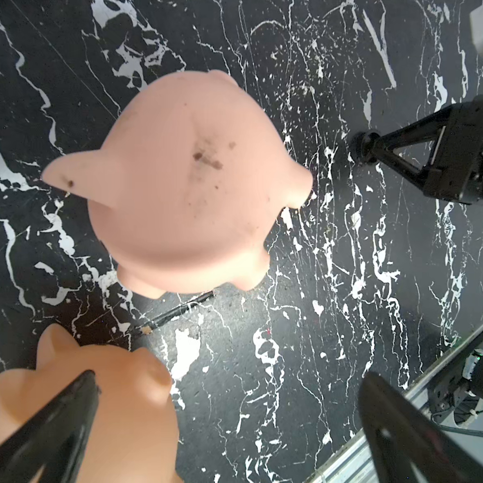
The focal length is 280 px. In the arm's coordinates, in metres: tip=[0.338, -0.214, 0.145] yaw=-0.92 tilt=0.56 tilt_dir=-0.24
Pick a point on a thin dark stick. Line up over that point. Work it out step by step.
Thin dark stick: pixel (174, 310)
Where the gripper would land: (155, 282)
Offset right in the image ~ 0.015 m
Offset up in the image ~ -0.024 m
Image right, in the arm's axes = (cos(yaw), sin(yaw)) = (cos(-0.92), sin(-0.92)) = (0.606, -0.796)
Image up, in the arm's axes = (-sin(yaw), cos(yaw)) = (0.796, 0.606)
Move = offset right * image right + offset up * image up = 0.015 * (0.606, -0.796) + (-0.024) * (0.796, 0.606) = (-0.010, -0.026) m
Target = tip + move = (0.338, -0.214) + (-0.010, -0.026) = (0.328, -0.240) m
Length of the move = sqrt((-0.010)**2 + (-0.026)**2) = 0.028 m
Lined up before the move (within 0.02 m)? 0.028 >= 0.02, so no
